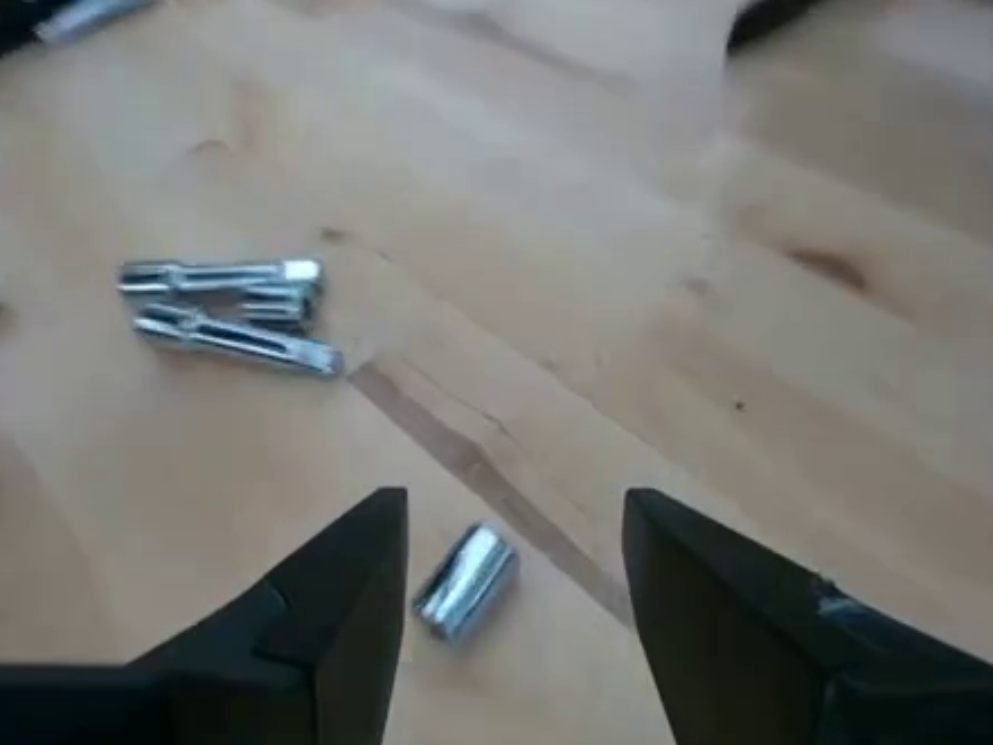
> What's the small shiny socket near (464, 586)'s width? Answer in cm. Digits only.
1.5
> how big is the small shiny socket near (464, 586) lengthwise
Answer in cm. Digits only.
2.8
